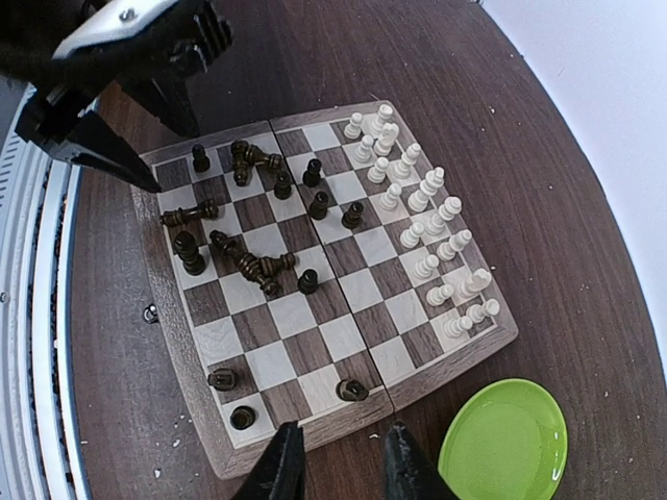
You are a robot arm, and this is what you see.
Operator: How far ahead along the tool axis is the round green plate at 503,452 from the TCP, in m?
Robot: 0.105 m
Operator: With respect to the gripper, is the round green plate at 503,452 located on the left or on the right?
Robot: right
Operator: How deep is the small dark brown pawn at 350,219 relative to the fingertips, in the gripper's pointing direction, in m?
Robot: 0.215 m
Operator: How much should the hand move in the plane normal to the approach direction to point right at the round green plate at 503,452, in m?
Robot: 0.151 m to the right; 0.194 m down
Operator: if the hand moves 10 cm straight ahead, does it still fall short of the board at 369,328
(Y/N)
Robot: Y
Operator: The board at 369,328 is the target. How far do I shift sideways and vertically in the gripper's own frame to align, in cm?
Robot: 2.2 cm to the right; 8.0 cm down
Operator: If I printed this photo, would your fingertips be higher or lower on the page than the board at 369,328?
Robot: lower
